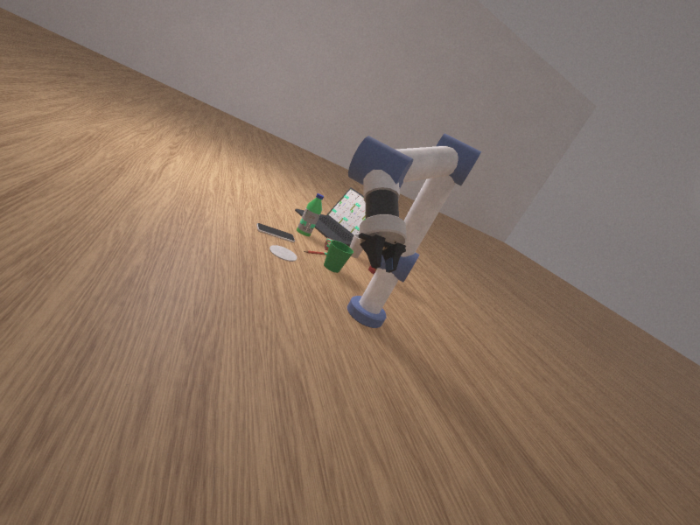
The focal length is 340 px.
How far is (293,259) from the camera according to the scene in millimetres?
1138

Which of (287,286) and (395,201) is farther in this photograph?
(287,286)

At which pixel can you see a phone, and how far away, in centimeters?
[275, 233], 126.1 centimeters

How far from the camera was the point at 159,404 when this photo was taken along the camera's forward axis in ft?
1.584

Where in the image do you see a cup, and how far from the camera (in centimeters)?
(337, 255), 117.8 centimeters

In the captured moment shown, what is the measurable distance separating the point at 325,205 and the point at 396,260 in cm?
156.5

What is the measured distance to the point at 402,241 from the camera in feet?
1.997

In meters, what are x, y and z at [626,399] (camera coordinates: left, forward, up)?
(-1.182, 1.465, -0.587)

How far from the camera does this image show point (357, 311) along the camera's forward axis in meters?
0.962

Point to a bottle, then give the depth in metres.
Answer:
(311, 216), 1.386 metres

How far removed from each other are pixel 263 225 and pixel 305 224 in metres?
0.186

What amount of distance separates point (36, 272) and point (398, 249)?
0.628 metres

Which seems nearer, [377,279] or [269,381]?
[269,381]

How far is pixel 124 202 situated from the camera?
3.136 feet

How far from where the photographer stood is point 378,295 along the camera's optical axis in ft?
3.141

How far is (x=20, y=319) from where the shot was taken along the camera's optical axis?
499 mm

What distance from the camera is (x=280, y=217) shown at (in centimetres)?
148.2

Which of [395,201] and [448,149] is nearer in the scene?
[395,201]

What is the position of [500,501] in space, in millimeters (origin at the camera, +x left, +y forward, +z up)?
(-273, 618, -432)

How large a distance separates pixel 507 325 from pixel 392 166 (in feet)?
4.267

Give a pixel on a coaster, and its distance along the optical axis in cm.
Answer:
(283, 253), 114.2 cm
